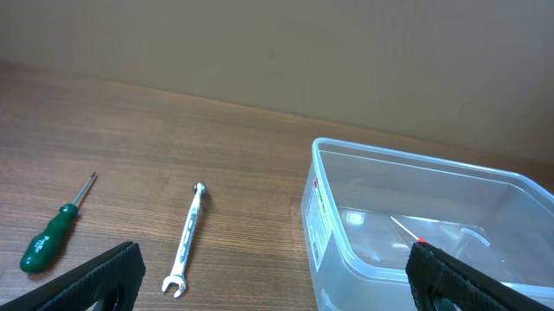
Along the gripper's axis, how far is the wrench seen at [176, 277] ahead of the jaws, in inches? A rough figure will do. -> 4 in.
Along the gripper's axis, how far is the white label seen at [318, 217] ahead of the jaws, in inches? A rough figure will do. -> 6 in.
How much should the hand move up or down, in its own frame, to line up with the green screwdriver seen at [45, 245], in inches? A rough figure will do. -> Down: 4 in.
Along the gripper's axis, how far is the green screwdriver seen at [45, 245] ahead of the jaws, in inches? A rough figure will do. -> 4 in.
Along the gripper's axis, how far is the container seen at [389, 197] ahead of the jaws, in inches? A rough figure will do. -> 10 in.
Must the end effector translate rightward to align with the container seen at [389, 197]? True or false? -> True.
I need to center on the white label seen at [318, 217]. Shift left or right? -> Right.
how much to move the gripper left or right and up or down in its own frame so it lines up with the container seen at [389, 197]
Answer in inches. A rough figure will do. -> Right: 6 in; down: 6 in.
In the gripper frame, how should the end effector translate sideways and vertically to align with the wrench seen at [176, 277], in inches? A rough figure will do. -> Left: 4 in; down: 5 in.
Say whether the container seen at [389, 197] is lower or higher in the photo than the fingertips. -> Higher.
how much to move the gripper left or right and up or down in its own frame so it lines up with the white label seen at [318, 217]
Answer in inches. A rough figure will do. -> Right: 2 in; down: 4 in.
